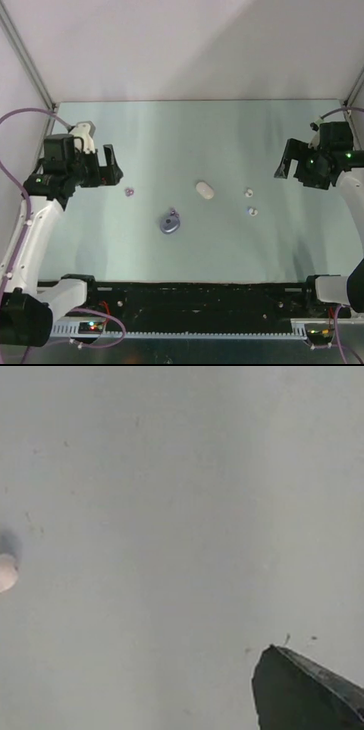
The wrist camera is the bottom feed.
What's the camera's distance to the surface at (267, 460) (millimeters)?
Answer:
284 mm
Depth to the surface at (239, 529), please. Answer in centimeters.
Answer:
29.3 cm
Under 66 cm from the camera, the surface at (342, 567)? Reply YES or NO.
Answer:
YES
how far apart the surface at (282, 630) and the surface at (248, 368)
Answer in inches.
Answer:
4.1 in
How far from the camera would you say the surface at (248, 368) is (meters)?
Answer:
0.276 m
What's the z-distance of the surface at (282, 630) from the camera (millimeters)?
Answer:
301 mm
